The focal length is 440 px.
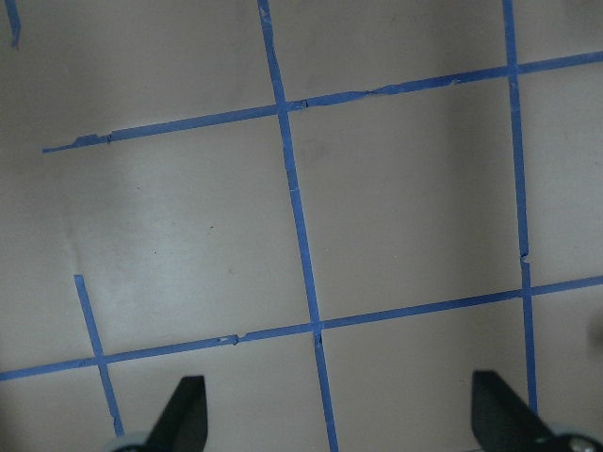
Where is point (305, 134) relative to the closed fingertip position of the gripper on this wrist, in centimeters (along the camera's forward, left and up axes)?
(29.5, 0.9, 15.3)

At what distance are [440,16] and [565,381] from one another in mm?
439

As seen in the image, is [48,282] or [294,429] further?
[294,429]

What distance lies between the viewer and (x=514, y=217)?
1.567ft

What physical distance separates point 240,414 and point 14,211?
1.106 feet

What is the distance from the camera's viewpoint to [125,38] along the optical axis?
1.420 ft

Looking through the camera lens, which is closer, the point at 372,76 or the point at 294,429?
the point at 372,76

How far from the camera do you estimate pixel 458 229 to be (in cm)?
47.9

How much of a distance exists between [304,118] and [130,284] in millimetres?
262

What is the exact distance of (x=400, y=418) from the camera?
523mm

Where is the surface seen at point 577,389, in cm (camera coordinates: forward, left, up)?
(52.1, -32.7, -19.5)

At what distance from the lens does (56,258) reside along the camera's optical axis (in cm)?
47.4

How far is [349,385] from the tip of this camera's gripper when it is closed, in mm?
377

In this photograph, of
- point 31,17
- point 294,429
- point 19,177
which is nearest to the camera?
point 31,17

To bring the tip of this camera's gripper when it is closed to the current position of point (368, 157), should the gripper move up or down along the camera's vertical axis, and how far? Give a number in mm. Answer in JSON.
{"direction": "up", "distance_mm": 130}

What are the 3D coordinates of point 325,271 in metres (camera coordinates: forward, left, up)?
(0.484, -0.024, -0.050)

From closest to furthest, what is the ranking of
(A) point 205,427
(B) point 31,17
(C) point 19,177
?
(A) point 205,427 → (B) point 31,17 → (C) point 19,177

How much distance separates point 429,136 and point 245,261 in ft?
0.78

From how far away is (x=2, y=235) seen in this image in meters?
0.47

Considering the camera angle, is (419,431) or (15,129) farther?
(419,431)

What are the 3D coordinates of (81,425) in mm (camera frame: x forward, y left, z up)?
(514, 262, -235)

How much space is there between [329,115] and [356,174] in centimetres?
6.8

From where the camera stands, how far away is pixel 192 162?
0.46m

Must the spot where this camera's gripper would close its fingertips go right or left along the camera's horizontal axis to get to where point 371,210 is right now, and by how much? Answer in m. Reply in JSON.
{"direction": "right", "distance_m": 0.062}

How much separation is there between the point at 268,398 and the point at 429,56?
1.363ft

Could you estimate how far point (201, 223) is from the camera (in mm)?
471

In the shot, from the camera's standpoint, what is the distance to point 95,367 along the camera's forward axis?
1.641ft
